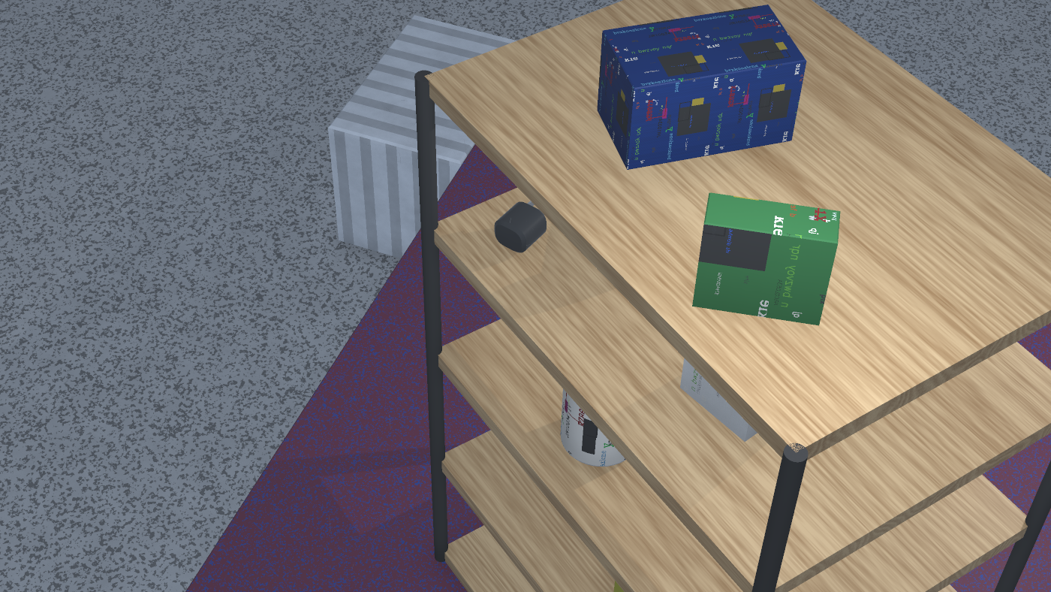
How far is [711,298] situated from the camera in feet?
3.136

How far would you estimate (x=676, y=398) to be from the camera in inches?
43.69

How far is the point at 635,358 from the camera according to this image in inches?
44.74

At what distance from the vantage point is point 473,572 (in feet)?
5.050

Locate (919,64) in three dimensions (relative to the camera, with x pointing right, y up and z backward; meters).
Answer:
(0.868, 0.509, -3.340)

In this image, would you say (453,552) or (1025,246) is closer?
(1025,246)

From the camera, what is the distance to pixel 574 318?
3.820 feet

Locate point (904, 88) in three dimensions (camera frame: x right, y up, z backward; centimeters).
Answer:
(28.2, 15.4, -112.7)

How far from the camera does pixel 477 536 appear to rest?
1570 millimetres

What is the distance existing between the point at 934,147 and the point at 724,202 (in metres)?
0.234

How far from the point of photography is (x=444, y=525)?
4.994 ft

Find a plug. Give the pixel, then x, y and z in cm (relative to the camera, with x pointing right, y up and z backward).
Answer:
(520, 227), at (-0.4, 5.4, -119.6)

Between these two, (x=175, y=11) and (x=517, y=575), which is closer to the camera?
(x=517, y=575)

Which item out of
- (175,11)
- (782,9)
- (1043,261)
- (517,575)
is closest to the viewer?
(1043,261)

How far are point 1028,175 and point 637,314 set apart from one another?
0.994 feet

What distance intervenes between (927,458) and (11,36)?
2.769m

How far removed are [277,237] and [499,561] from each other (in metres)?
1.491

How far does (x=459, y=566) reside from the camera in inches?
60.76
